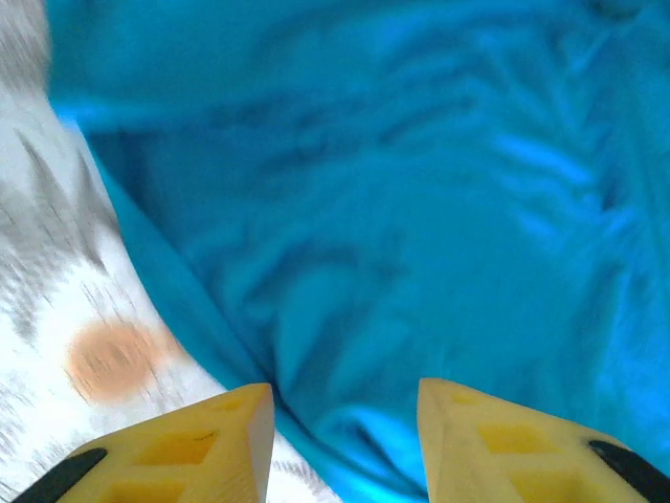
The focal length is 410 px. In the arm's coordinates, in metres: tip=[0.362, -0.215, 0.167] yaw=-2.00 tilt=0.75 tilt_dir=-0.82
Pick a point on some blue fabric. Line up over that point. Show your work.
Blue fabric: at (373, 196)
Spot straight below the gripper: (264, 372)
Error right in the picture ~ 0.066 m
Error up in the picture ~ 0.104 m
Picture right, in the arm's axes = (cos(yaw), sin(yaw)) = (cos(-2.00), sin(-2.00)) = (-0.416, -0.909)
Picture up, in the arm's axes = (-sin(yaw), cos(yaw)) = (0.909, -0.416)
Move = error right * picture right + error up * picture up = 0.066 * (-0.416, -0.909) + 0.104 * (0.909, -0.416) = (0.067, -0.103) m
Target = tip + move = (0.362, -0.215) + (0.067, -0.103) = (0.429, -0.318) m
Distance to move = sqrt(0.067**2 + (-0.103)**2) = 0.123 m
Lined up to begin with (within 0.02 m)? 0.123 >= 0.02, so no
